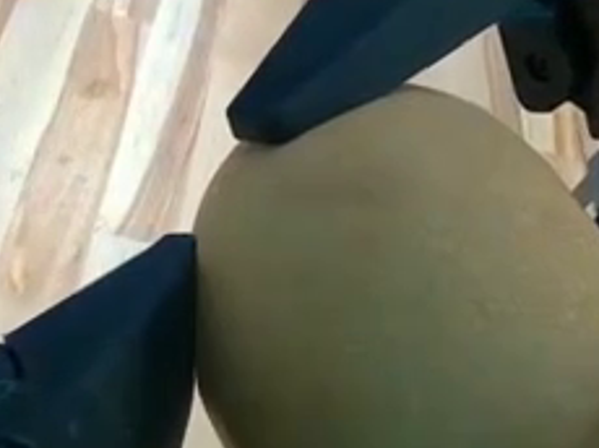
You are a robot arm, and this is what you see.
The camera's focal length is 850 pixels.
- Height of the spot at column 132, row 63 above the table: 0 mm
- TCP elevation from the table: 318 mm
